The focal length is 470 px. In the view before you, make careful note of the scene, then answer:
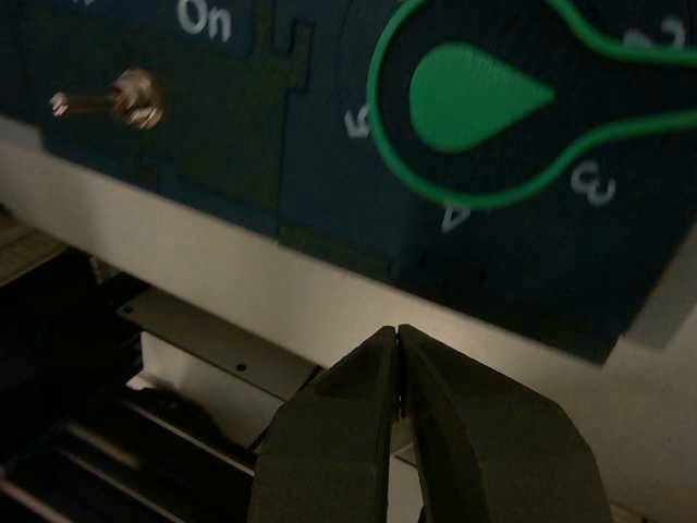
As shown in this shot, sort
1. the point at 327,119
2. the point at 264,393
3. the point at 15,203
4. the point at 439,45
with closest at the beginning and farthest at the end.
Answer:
the point at 439,45 < the point at 327,119 < the point at 15,203 < the point at 264,393

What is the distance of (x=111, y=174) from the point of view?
16.5cm

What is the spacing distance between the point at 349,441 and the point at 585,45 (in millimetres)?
79

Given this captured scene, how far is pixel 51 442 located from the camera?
34.6 cm

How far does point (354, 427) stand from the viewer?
0.08m

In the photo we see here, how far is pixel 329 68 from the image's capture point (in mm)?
113

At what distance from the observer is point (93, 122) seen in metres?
0.16

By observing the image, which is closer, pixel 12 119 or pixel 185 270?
pixel 12 119

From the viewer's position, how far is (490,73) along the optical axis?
0.269ft

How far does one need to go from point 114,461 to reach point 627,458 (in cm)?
33.5

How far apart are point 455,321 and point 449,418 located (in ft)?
0.51

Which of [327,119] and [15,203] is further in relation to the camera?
[15,203]

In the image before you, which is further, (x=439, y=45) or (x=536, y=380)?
(x=536, y=380)

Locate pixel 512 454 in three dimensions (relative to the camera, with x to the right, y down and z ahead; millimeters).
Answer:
(25, 30, 70)

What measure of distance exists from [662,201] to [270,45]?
0.324 ft

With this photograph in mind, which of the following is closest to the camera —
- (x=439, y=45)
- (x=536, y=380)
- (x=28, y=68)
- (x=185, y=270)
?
(x=439, y=45)

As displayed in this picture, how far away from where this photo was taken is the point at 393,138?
95mm

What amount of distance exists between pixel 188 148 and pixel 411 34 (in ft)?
0.28

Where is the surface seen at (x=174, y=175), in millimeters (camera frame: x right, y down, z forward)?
(-56, -28, 153)

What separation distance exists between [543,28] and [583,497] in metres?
0.08

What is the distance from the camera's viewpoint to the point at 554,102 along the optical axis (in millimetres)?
82

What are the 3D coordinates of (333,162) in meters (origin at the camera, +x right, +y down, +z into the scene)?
(-0.004, -0.027, 0.125)

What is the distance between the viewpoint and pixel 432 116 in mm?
89
